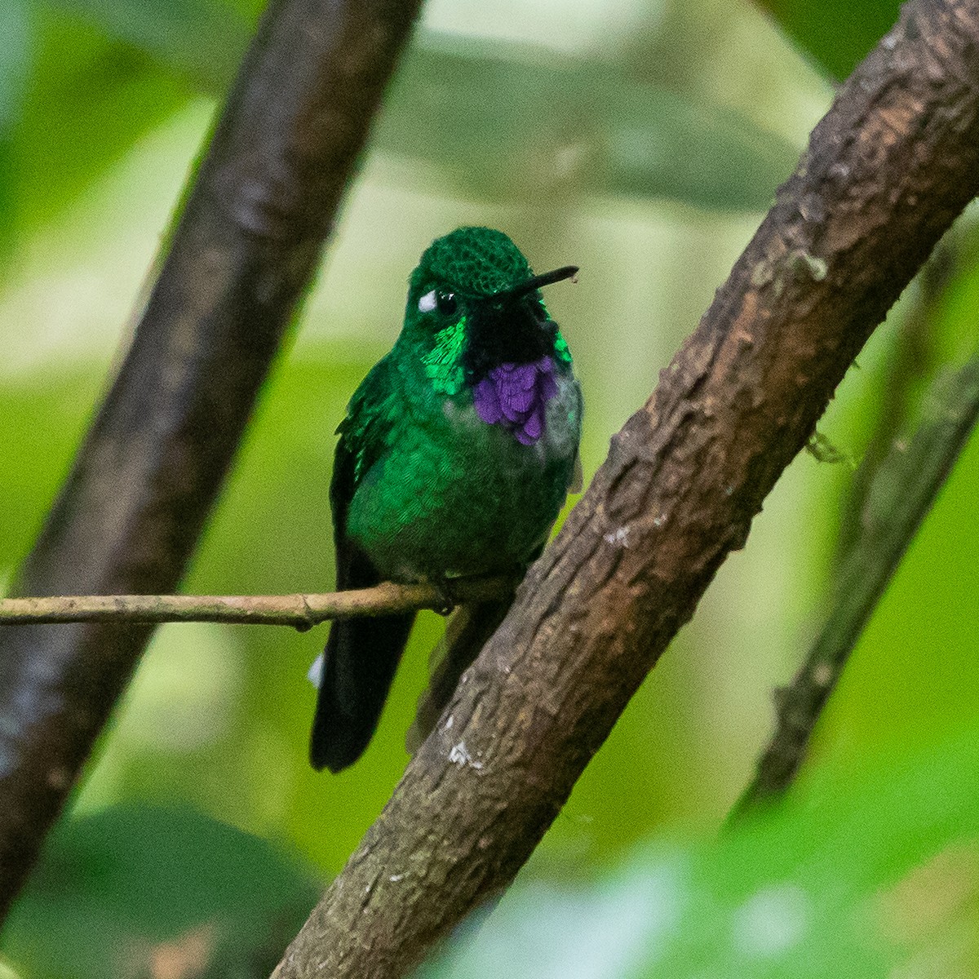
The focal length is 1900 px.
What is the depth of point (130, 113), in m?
0.336
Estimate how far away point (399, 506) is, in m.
0.260
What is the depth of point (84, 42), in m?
0.324
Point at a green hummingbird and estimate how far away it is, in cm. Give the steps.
Pixel: (446, 470)
Edges: (348, 764), (513, 243)
Size in pixels = √((513 − 348)² + (764 − 243)²) = 547 px
True size ≈ 7.4 cm
Distance from the camera = focal length × true size / size in pixels = 1900 × 7.4 / 547 = 25.7 cm
